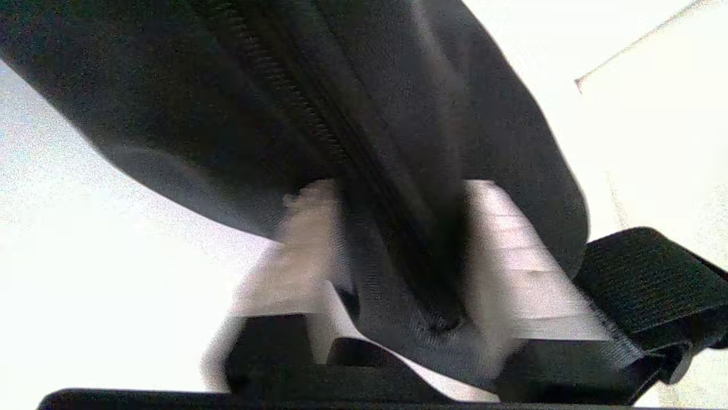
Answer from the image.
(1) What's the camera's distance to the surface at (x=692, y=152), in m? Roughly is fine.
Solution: 0.42 metres
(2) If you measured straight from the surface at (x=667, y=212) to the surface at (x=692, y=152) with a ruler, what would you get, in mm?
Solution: 73 millimetres
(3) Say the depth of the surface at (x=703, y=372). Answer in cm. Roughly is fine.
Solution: 37 centimetres
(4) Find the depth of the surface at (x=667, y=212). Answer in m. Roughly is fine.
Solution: 0.43 metres
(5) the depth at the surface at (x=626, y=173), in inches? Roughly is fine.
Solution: 19 inches
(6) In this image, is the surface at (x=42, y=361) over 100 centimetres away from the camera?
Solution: no
